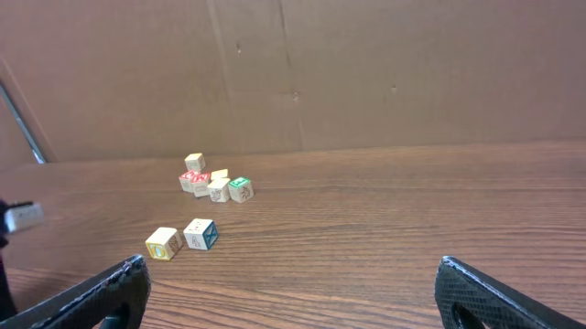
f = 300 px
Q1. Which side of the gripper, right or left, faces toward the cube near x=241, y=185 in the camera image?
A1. left

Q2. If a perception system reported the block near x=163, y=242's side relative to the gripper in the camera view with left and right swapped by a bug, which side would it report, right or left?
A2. right

